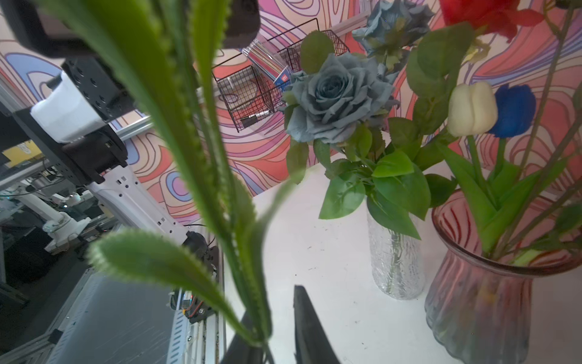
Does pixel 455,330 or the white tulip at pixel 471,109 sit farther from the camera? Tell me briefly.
That would be pixel 455,330.
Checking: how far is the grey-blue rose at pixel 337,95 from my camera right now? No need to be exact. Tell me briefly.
Approximately 19 centimetres.
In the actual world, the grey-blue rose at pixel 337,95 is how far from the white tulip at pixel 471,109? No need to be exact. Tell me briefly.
It comes to 12 centimetres.
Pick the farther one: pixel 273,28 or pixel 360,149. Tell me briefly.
Pixel 273,28 is the more distant one.
